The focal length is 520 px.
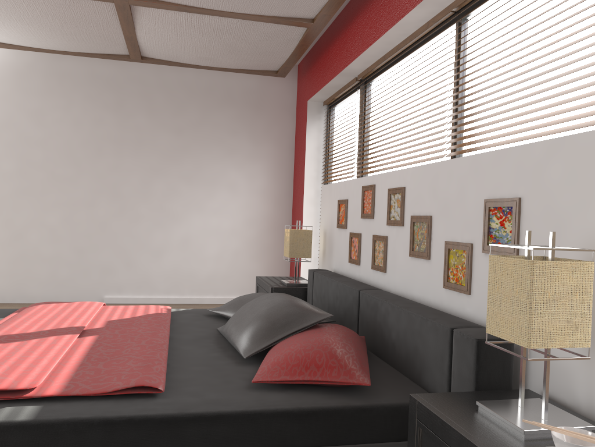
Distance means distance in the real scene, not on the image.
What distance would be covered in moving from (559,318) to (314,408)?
32.0 inches

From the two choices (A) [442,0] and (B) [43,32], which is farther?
(B) [43,32]

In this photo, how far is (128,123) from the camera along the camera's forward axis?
5.22 metres

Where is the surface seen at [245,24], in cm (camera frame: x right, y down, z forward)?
(-39, -149, 385)

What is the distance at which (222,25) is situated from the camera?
3866 millimetres

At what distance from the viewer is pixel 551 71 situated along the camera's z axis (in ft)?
6.55

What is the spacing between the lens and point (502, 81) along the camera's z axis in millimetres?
2302

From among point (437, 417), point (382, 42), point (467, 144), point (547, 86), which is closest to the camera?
point (437, 417)

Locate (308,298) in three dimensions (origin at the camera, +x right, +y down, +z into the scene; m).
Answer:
(0.08, 0.53, 3.66)

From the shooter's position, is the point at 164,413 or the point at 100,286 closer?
the point at 164,413

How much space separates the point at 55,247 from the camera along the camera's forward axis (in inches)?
200

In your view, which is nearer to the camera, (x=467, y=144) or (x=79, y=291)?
(x=467, y=144)

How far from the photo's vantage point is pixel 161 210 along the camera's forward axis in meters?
5.30

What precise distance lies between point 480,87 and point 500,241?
1.08 meters

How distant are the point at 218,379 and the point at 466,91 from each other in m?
1.91

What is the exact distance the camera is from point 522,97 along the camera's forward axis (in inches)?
85.7

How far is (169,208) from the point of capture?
532 cm

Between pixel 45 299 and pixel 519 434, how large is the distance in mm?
4878

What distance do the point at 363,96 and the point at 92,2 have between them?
211 cm

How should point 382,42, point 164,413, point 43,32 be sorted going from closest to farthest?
point 164,413
point 382,42
point 43,32

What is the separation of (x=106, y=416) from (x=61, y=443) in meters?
0.14

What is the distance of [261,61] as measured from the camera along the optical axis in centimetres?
473

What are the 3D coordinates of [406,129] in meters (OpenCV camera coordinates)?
(0.72, -0.62, 3.42)
